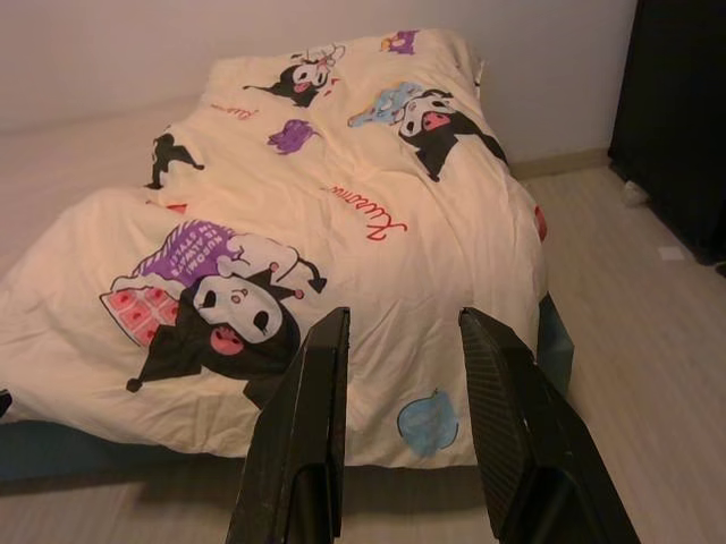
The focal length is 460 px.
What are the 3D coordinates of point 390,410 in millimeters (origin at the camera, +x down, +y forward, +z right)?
(174, 560, 34)

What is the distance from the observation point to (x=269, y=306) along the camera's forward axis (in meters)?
0.525

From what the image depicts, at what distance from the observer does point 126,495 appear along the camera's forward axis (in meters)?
0.916

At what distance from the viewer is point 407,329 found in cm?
52.9

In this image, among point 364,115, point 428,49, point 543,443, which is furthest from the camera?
point 428,49

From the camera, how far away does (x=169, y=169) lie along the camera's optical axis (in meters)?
0.757

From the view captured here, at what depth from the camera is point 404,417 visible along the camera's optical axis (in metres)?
0.567

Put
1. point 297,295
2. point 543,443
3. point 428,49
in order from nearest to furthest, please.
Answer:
point 543,443 → point 297,295 → point 428,49

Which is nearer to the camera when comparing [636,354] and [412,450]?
[412,450]

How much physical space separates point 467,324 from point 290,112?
883 millimetres

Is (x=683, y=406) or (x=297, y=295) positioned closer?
(x=297, y=295)

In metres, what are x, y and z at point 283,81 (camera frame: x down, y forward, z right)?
(-0.417, 1.037, -0.178)

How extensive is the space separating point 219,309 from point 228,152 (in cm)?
35.8

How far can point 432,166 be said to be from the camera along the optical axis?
0.612 m

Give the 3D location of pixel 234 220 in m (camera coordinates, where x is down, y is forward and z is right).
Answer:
(-0.060, 0.594, -0.164)

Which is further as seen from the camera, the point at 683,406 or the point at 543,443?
the point at 683,406

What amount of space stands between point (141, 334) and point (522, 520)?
21.47 inches

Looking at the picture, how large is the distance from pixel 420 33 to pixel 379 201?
585 millimetres

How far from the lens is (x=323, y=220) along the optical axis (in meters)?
0.568

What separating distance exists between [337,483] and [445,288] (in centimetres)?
46.8

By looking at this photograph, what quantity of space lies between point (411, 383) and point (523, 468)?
1.626 feet

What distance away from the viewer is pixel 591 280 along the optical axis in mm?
1122

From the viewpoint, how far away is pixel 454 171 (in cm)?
59.1
